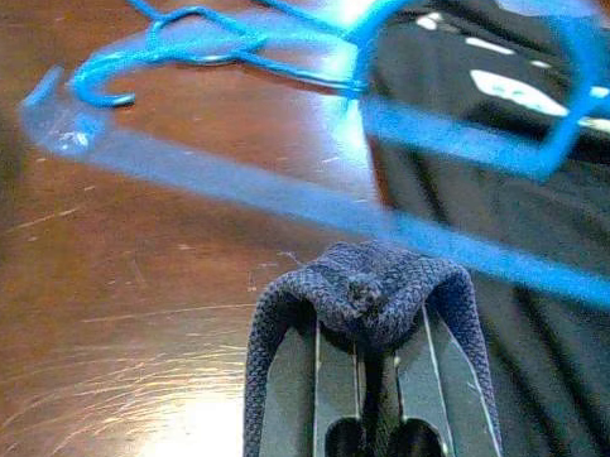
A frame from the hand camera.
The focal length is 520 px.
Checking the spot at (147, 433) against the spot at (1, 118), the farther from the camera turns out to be the spot at (1, 118).
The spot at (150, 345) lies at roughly twenty-one centimetres from the camera.
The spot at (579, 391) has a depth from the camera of eighteen centimetres.
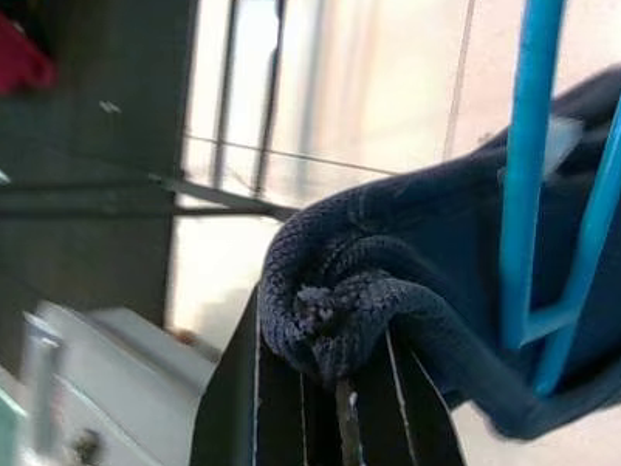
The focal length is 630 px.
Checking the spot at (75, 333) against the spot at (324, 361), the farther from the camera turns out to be the spot at (75, 333).
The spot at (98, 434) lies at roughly one hundred four centimetres from the camera.
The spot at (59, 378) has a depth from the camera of one hundred eight centimetres.
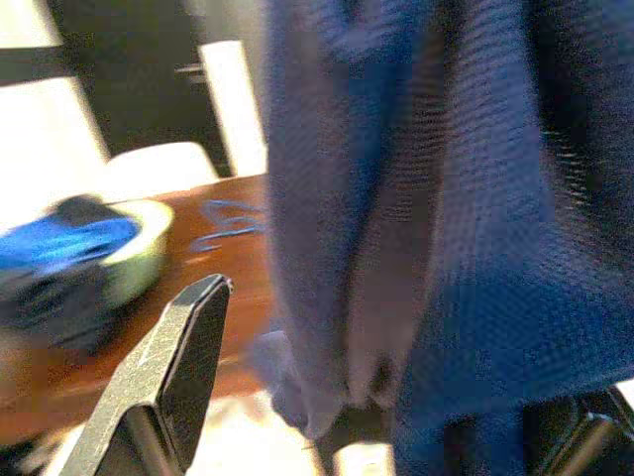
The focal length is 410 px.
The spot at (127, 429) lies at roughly six centimetres from the camera.
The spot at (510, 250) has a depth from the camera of six centimetres.
